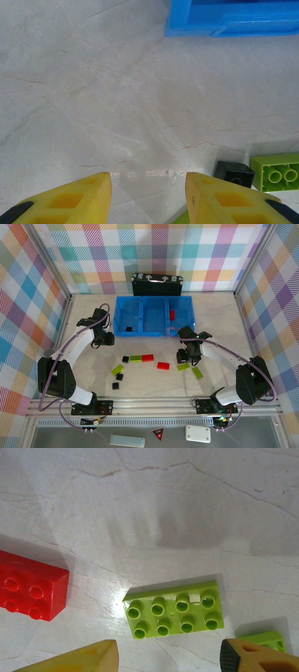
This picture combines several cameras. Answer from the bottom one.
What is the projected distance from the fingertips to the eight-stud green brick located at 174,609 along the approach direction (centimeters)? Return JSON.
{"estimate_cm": 4.9}
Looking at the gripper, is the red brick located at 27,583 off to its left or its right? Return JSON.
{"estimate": "left"}
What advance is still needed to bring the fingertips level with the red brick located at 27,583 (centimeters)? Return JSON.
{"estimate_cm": 5.0}
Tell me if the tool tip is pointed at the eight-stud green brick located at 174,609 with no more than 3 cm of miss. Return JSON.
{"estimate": true}
